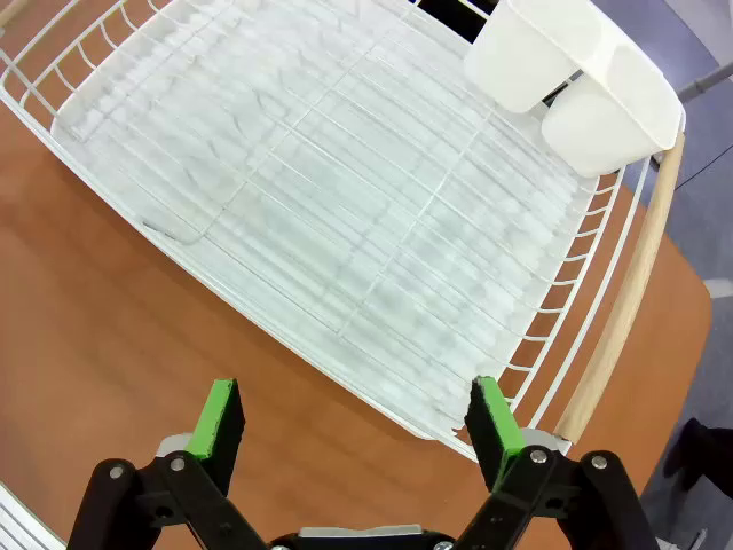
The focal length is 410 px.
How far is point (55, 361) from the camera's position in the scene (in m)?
0.257

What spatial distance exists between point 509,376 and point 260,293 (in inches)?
8.13

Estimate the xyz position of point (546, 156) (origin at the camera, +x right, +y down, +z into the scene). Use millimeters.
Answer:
(168, -118, 350)

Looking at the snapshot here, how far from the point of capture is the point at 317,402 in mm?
292

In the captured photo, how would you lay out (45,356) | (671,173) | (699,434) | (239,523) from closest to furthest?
(239,523) < (671,173) < (45,356) < (699,434)

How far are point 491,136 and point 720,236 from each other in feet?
5.380

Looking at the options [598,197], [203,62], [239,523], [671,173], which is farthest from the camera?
[598,197]

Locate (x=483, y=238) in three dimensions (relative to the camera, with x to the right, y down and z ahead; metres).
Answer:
(0.095, -0.036, 0.329)

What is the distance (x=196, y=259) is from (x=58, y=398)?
162 millimetres

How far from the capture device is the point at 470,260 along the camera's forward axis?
12.76 inches

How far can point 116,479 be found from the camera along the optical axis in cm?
8.1

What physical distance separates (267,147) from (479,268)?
0.194m

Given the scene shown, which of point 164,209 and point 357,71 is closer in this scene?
point 164,209

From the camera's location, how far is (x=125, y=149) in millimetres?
285

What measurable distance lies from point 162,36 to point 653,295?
547 mm

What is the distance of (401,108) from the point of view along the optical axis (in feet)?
1.091

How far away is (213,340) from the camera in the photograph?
0.931 feet

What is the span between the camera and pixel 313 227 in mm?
306

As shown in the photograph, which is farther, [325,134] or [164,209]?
[325,134]

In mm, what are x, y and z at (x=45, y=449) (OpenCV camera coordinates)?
(-261, 135, 244)

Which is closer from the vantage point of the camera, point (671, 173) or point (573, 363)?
point (671, 173)

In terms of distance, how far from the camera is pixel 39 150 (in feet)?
0.886

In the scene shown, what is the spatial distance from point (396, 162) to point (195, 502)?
0.294 metres
